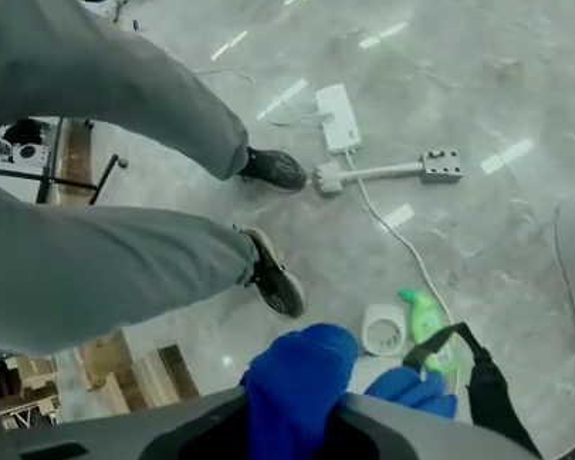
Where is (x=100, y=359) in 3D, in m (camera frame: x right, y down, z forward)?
(-1.033, 0.642, 0.785)

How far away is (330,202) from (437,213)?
0.272 meters

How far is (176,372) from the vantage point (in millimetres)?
680

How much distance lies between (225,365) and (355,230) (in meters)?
0.649

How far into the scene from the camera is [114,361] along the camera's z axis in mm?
841

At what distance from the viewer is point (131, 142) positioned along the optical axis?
1231 mm

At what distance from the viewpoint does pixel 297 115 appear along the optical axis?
0.674 metres

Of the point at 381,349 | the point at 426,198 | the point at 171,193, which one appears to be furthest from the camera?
the point at 171,193

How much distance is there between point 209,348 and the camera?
0.699m

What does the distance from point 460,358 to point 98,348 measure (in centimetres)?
157.7

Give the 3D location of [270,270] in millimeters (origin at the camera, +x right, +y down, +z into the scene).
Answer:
(-44, 103, 545)

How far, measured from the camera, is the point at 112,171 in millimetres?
1310

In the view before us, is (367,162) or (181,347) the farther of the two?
(181,347)

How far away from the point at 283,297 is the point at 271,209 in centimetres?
27.2

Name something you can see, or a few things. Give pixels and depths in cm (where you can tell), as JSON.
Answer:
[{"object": "floor", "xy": [463, 90]}, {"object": "blue cloth", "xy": [300, 393]}, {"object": "green bottle", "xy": [430, 322], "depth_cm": 40.7}]

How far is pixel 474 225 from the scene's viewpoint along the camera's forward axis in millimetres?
422

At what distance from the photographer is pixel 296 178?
0.619 m

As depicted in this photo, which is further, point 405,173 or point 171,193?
point 171,193
